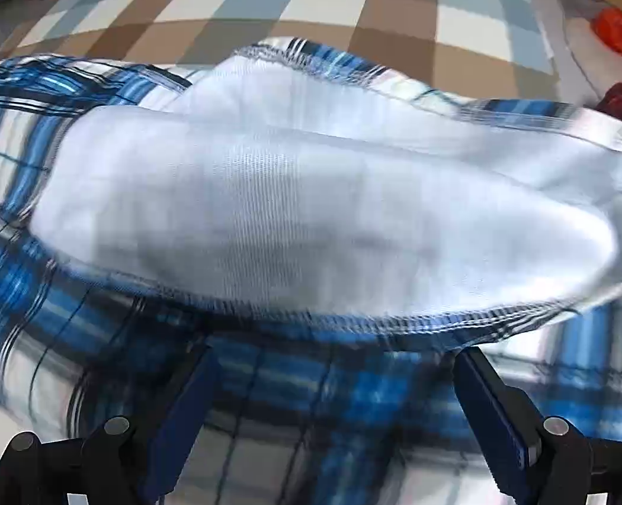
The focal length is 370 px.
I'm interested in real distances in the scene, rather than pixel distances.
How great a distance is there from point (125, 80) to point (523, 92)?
10.86 inches

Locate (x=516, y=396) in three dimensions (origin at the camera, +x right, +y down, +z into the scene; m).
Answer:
(0.054, 0.039, 0.080)

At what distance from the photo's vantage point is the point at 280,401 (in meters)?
0.13

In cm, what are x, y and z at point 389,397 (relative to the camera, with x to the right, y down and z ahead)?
(2.8, 5.4, 12.5)

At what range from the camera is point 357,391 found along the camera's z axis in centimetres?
12.7

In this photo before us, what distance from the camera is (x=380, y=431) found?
0.12 metres

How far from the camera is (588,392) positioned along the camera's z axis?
0.365 ft

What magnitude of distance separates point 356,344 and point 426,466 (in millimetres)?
55

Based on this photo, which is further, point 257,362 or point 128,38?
point 128,38

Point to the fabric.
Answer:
(327, 202)

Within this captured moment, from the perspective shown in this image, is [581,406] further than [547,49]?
No

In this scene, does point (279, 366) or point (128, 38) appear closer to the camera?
point (279, 366)

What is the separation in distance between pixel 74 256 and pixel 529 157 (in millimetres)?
205

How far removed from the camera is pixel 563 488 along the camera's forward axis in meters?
0.05

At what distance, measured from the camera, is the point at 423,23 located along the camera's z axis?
25.0cm

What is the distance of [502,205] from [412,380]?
0.07 meters

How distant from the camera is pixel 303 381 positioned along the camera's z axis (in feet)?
0.42

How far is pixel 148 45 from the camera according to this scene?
0.856ft
